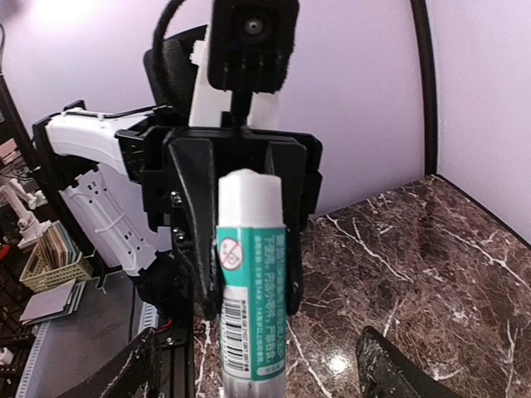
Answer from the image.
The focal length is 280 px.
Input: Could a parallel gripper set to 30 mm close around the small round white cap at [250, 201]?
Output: Yes.
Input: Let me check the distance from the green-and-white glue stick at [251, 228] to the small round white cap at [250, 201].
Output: Around 8 mm.
